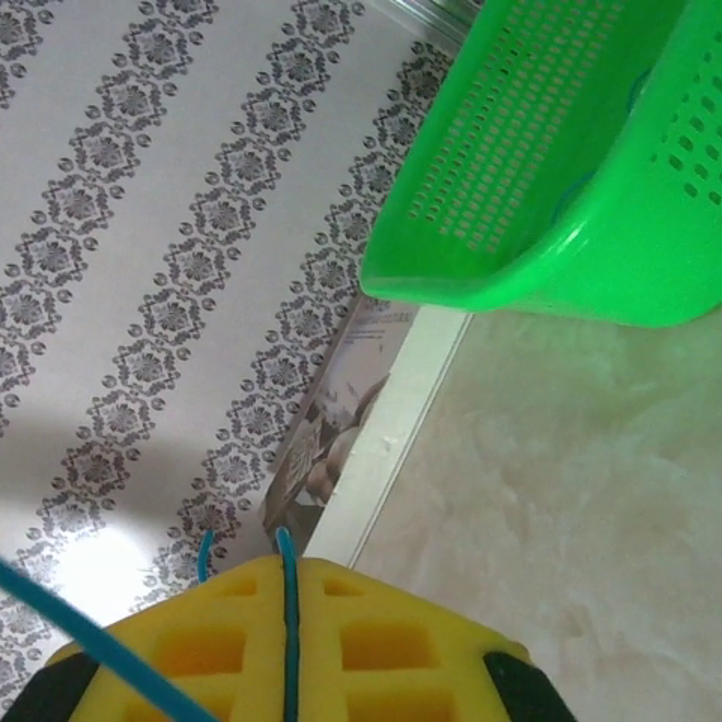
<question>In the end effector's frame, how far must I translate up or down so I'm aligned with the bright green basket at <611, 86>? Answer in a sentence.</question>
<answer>The gripper's vertical error to the bright green basket at <611, 86>, expressed in its own frame, is 2.8 inches up.</answer>
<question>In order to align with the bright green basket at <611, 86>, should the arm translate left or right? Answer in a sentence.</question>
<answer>The side of the gripper that the bright green basket at <611, 86> is on is the right.</answer>
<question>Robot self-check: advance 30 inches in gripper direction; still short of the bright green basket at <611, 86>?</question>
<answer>No.</answer>
